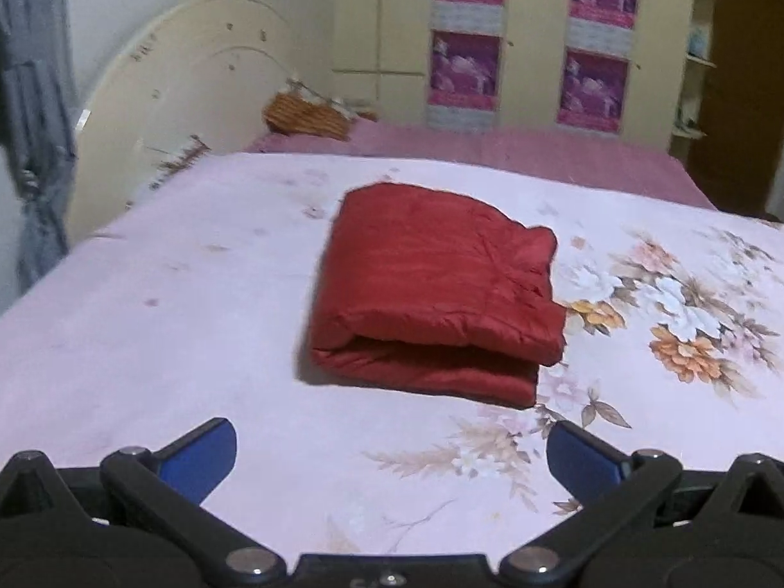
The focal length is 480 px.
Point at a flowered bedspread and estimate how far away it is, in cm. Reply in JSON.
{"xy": [720, 336], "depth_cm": 49.8}
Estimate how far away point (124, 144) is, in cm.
105.6
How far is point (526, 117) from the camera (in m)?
2.526
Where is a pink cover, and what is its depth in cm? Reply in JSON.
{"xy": [549, 154], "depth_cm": 185.1}
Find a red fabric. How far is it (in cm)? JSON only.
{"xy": [435, 290], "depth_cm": 41.4}
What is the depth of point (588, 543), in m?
0.063
